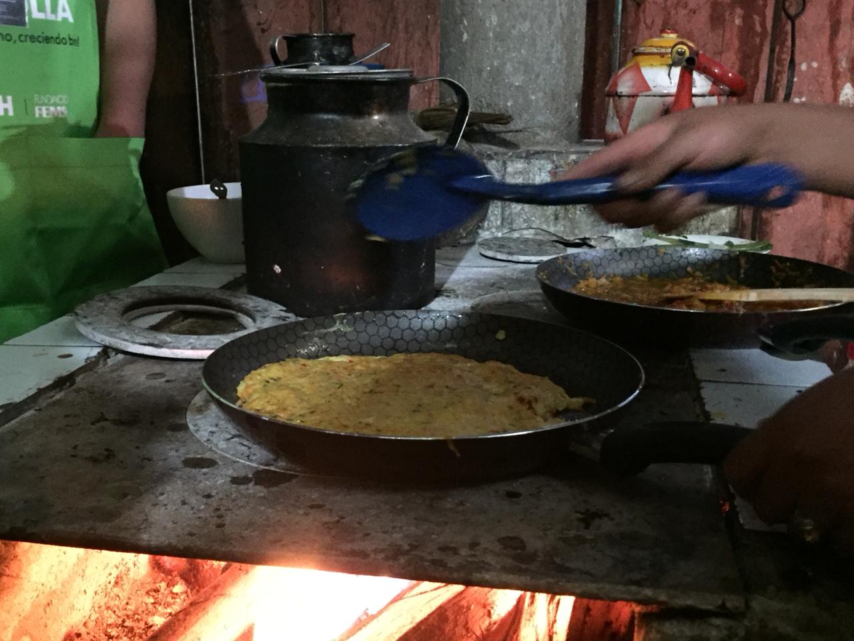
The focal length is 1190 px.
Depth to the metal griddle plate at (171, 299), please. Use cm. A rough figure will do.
98 cm.
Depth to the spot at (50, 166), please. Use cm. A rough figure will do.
113 cm.
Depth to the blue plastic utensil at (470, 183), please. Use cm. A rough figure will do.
74 cm.
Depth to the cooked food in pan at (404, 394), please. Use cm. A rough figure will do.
75 cm.
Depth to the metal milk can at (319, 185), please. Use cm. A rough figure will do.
91 cm.
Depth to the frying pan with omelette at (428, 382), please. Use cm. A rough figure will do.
78 cm.
